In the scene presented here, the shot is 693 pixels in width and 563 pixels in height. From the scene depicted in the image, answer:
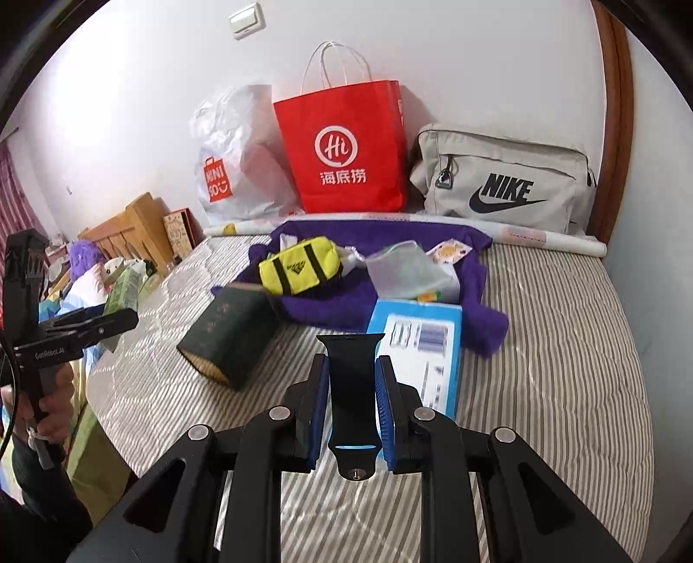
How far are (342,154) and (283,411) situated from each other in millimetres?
487

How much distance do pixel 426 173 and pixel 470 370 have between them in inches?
14.18

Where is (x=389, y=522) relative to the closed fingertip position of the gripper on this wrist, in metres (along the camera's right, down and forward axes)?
(0.030, 0.156, 0.034)

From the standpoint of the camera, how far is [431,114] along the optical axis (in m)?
0.446

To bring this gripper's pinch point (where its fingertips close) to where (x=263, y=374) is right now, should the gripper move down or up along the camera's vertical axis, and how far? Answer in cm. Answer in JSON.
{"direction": "down", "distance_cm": 6.0}

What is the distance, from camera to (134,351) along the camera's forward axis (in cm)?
35.5

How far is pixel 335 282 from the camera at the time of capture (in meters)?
0.388

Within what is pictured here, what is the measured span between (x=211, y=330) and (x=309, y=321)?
123 millimetres

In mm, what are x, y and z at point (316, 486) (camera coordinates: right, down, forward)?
(-32, 176, 196)

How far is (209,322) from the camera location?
0.935 feet

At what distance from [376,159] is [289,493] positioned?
51.5 cm

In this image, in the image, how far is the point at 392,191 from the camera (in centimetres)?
48.9

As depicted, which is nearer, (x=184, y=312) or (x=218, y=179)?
(x=184, y=312)

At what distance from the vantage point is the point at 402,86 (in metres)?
0.416

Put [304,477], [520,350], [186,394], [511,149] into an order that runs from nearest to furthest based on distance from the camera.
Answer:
1. [304,477]
2. [520,350]
3. [186,394]
4. [511,149]

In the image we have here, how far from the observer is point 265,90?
1.399 ft

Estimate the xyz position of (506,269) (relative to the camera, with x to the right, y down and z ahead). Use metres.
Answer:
(0.240, -0.039, 0.363)

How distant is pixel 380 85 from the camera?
34.8 centimetres

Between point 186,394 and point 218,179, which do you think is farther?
point 218,179

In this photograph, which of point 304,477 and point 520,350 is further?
point 520,350

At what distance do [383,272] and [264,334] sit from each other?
0.552ft

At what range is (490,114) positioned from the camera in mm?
400

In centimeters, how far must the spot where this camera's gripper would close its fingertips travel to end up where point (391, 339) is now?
11.1

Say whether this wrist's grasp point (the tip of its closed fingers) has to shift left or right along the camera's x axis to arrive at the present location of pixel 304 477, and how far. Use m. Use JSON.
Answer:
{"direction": "left", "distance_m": 0.045}

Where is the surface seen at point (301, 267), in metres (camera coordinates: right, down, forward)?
(-0.069, -0.037, 0.358)

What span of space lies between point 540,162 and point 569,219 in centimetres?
12.6

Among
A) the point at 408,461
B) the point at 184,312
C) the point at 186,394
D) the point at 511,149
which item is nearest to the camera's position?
the point at 408,461
